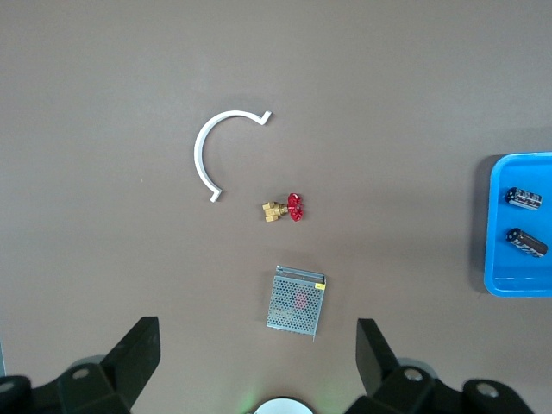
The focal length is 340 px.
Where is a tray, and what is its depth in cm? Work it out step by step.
Position in the image: (514, 273)
Endpoints: (517, 153), (517, 297)
Span in pixels = 297 - 153 = 144 px
Real span ≈ 26.3 cm
Depth = focal length · real span / span in pixels = 340 · 26.3 / 144 = 62.1 cm
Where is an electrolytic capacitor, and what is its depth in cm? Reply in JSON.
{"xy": [516, 236], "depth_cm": 59.8}
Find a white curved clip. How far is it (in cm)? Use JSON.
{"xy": [198, 150], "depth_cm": 62.8}
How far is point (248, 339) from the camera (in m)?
0.71
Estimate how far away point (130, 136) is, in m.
0.65
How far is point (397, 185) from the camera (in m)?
0.63
